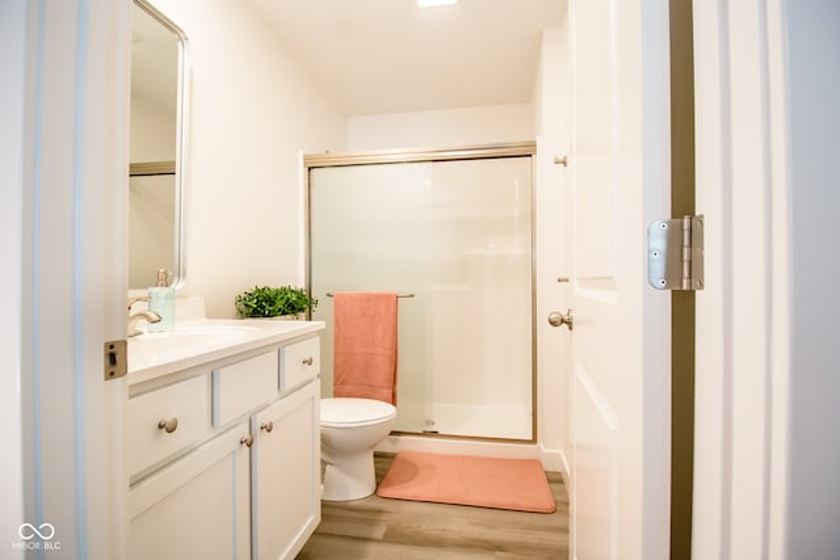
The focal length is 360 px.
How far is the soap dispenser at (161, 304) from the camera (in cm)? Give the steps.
Edges: (161, 268), (162, 331)
True size ≈ 20.8 cm
Size in the image = √((162 − 161)² + (331 − 268)²) = 63 px
Distance = focal length × true size ÷ size in the image = 360 × 20.8 ÷ 63 = 118.9 cm
